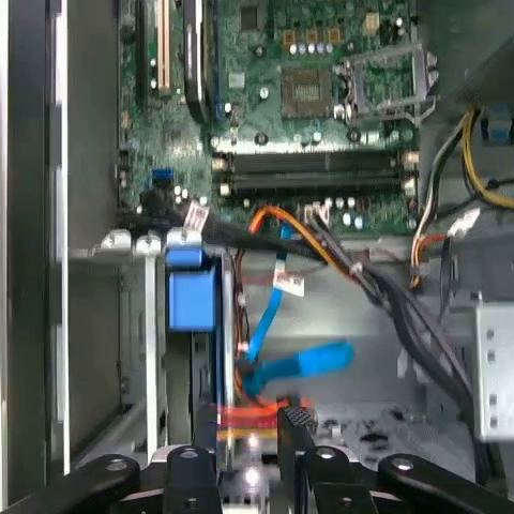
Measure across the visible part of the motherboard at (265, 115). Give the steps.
Real size ≈ 24.2 cm
Edge pixels: (120, 114), (422, 118)
Size in pixels = √((422 - 120)² + (118 - 114)²) = 302 px
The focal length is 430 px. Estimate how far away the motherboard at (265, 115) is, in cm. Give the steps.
Distance = focal length · real size / size in pixels = 430 · 24.2 / 302 = 34.5 cm
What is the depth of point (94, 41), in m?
0.293
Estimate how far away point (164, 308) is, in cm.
21.8
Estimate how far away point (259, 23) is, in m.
0.354
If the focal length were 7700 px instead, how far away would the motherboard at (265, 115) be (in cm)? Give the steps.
Distance = focal length · real size / size in pixels = 7700 · 24.2 / 302 = 617.0 cm
